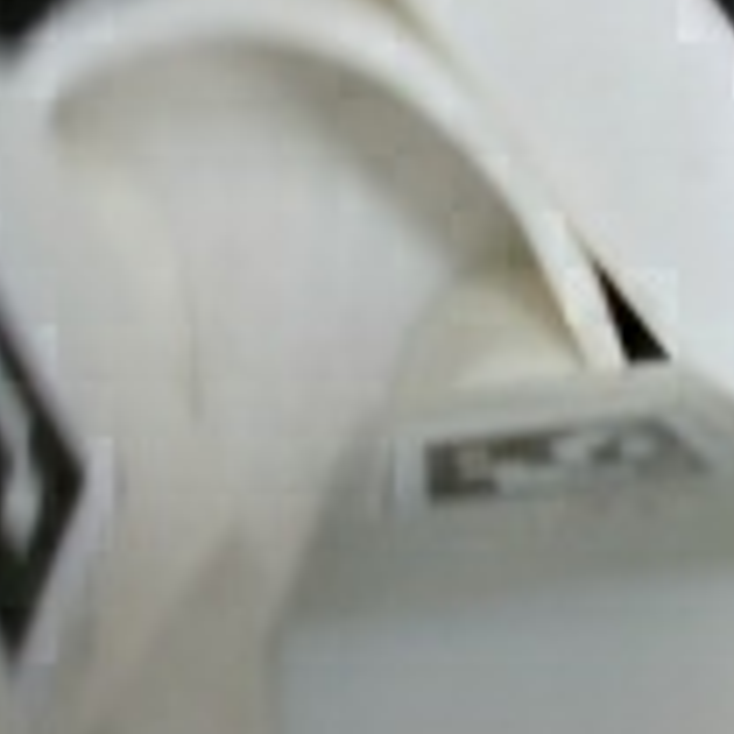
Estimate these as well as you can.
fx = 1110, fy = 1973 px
Are the camera and the surface at (321, 109) less than 260 millimeters apart? Return JSON. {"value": true}
Are the camera and the seat at (250, 278) less than 360 millimeters apart? Return JSON. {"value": true}
Are the camera and the surface at (426, 130) less than 200 millimeters apart? Return JSON. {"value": true}
Are the camera and the surface at (109, 730) less than 300 millimeters apart? Return JSON. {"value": true}
Are the camera and the surface at (208, 674) less than 400 millimeters apart? Return JSON. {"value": true}
Are the camera and the surface at (67, 123) less than 200 millimeters apart? Return JSON. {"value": true}
